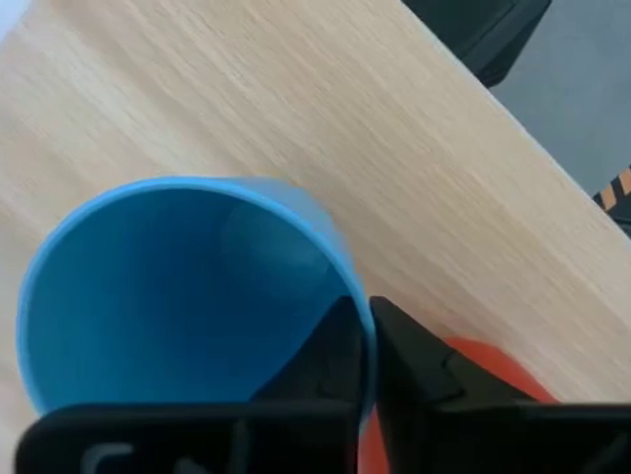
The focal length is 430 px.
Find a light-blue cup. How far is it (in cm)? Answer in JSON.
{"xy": [191, 274], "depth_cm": 15.5}
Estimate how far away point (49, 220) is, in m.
0.20
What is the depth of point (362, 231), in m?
0.19
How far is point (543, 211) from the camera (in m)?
0.19
